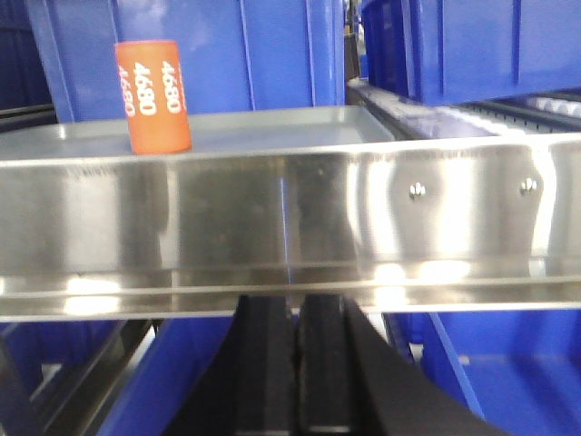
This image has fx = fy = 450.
Next, the distance between the surface at (87, 282) and the surface at (218, 64). (Unit: m)
Roughly 0.302 meters.
I need to know which of the surface at (254, 35) and the orange capacitor is farther from the camera. Answer "n/a" if you can't see it.
The surface at (254, 35).
Work out how far the surface at (400, 51) is from the camera's viewpoint. (Unit: m)
Roughly 0.682 meters.
